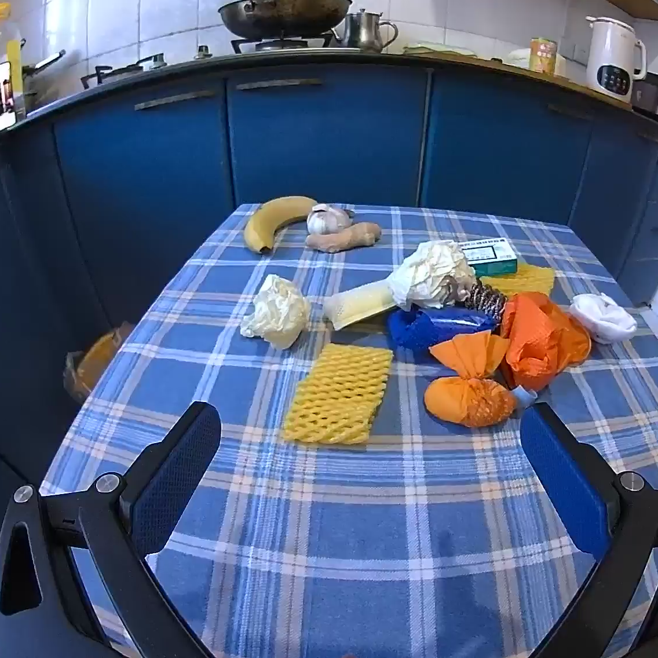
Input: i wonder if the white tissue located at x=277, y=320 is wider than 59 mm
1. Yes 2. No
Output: 2. No
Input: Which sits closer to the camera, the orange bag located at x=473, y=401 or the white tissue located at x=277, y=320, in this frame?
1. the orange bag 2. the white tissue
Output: 1. the orange bag
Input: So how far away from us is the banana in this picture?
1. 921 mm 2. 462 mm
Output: 2. 462 mm
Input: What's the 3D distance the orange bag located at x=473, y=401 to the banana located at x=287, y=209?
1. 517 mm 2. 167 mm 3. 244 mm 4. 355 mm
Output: 4. 355 mm
